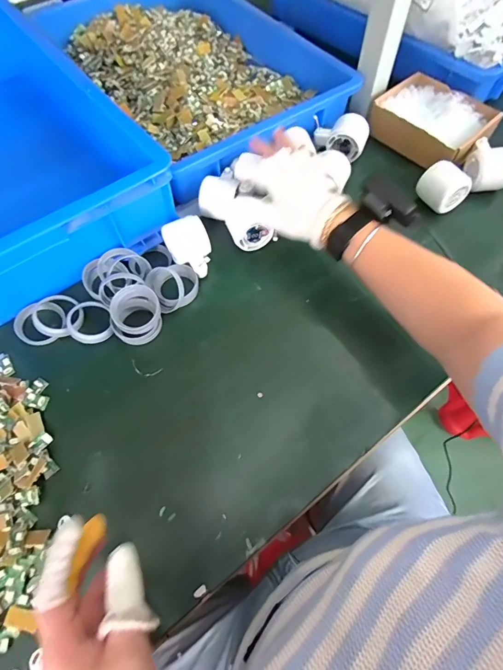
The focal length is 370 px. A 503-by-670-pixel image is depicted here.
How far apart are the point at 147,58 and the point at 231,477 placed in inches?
29.62

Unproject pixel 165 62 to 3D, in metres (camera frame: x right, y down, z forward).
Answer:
(-0.159, -0.505, 0.681)

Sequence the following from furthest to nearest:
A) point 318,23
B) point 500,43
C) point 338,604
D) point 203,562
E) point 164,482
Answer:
point 318,23, point 500,43, point 164,482, point 203,562, point 338,604

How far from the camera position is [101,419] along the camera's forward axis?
1.396 ft

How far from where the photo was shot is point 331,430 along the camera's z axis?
0.416 m

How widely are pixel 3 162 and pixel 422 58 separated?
761mm

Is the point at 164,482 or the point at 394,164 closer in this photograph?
the point at 164,482

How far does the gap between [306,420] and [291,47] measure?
0.694 m

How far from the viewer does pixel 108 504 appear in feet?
1.261

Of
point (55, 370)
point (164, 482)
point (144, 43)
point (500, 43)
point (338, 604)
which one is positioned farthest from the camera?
point (144, 43)

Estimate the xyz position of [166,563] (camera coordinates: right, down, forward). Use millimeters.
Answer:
(-82, 222, 356)

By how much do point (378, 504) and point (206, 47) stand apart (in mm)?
873

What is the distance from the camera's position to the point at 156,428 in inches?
16.70

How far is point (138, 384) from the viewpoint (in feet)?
1.474

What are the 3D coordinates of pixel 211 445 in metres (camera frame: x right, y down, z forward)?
(-0.046, 0.125, 0.416)

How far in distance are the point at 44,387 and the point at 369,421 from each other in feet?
1.254

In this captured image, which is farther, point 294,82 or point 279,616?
point 294,82

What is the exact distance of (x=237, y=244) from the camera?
524 millimetres

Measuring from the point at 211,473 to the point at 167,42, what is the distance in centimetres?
76.1

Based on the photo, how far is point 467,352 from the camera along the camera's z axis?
0.358m

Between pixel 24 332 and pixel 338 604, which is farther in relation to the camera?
pixel 24 332

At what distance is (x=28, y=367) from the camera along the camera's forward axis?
460mm

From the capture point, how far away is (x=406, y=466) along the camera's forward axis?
1.775 ft
